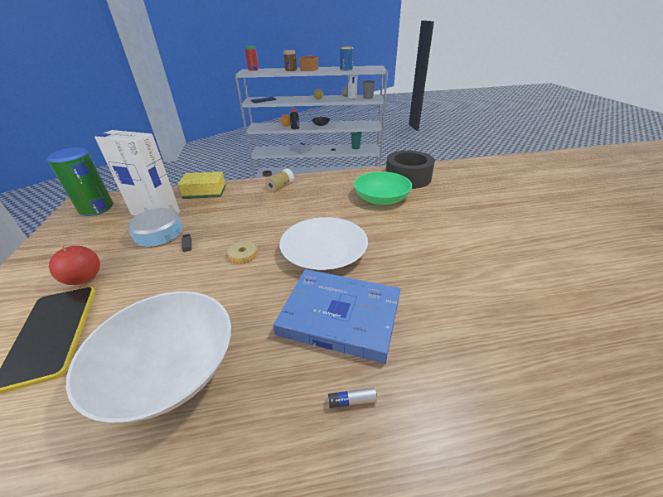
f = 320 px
The phone located at 46,340 lies at roughly 40.4 cm from the camera.
The box located at 340,315 has a depth from the camera of 40.8 cm.
The camera is separated from the bowl located at 149,357 by 38.5 cm.
